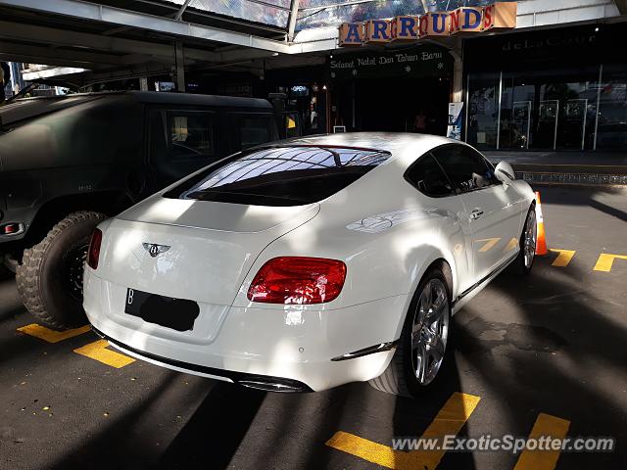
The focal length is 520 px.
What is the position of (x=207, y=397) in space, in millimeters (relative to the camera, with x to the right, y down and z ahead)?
(-637, 972, 3113)

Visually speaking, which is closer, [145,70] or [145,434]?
[145,434]

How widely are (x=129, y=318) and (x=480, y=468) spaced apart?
6.18ft

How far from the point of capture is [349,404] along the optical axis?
3031 millimetres

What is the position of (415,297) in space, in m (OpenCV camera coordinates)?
(0.55, 0.34, 2.81)

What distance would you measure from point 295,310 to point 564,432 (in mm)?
1598

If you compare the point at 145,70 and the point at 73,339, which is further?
the point at 145,70

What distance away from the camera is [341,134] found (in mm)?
4148

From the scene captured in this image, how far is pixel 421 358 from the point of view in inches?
120

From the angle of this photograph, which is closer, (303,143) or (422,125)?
(303,143)

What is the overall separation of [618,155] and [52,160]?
16.8 m

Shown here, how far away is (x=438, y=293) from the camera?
10.3 feet

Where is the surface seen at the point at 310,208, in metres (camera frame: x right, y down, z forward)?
(-0.02, -0.14, 2.75)

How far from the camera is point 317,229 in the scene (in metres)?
2.57

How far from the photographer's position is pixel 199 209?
2.88 meters

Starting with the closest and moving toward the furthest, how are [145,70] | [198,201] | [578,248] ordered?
[198,201]
[578,248]
[145,70]

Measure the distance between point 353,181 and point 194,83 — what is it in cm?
2370

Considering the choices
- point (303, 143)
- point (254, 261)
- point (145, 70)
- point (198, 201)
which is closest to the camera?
point (254, 261)

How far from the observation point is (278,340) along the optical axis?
7.68 feet

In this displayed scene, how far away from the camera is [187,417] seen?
9.49 ft

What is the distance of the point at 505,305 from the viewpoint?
4.59 meters

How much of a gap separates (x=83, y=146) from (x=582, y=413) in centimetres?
399

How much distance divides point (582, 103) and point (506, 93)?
2530mm
